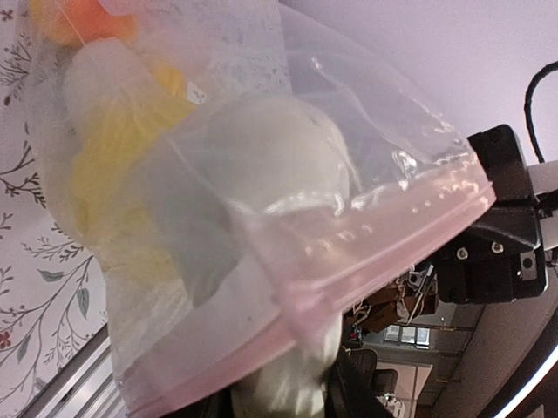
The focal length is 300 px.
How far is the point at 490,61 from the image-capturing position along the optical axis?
51.5 cm

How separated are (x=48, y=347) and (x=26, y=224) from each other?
0.379ft

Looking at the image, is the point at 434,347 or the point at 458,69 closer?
the point at 458,69

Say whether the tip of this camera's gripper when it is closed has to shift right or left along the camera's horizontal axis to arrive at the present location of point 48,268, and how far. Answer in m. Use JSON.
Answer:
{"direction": "left", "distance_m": 0.202}

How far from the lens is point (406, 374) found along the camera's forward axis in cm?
294.7

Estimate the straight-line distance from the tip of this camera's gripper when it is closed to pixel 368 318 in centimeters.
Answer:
499.0

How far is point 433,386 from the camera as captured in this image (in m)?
4.50

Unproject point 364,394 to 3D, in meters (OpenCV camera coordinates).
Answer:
(0.022, 0.047, 0.062)

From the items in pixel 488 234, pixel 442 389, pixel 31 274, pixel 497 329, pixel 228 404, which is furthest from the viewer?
pixel 442 389

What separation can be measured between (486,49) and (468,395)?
536.0 centimetres

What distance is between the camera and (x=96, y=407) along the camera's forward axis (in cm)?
23.4

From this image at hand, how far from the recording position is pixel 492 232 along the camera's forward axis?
0.10m

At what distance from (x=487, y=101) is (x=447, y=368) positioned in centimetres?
572.6

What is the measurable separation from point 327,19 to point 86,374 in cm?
81.1

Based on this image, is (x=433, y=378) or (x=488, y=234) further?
(x=433, y=378)

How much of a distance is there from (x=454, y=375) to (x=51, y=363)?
243.40 inches

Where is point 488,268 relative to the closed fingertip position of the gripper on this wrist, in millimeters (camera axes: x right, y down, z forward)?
(123, -15, 46)

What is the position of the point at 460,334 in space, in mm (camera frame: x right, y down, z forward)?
(3252, 2288, 4210)

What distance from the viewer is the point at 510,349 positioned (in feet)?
9.31

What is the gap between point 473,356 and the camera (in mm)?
3820

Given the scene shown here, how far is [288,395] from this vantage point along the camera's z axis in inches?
2.68

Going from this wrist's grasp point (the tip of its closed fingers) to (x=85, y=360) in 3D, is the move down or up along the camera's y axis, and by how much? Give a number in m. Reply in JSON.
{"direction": "down", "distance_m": 0.107}

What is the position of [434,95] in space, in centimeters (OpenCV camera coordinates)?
(38.2, -26.5, 61.6)

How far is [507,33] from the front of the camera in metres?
0.46

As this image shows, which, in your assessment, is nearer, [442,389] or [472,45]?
[472,45]

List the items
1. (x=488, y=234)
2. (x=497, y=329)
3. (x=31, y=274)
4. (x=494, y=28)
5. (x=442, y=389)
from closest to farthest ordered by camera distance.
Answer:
(x=488, y=234) < (x=31, y=274) < (x=494, y=28) < (x=497, y=329) < (x=442, y=389)

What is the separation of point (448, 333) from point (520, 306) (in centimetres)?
169.7
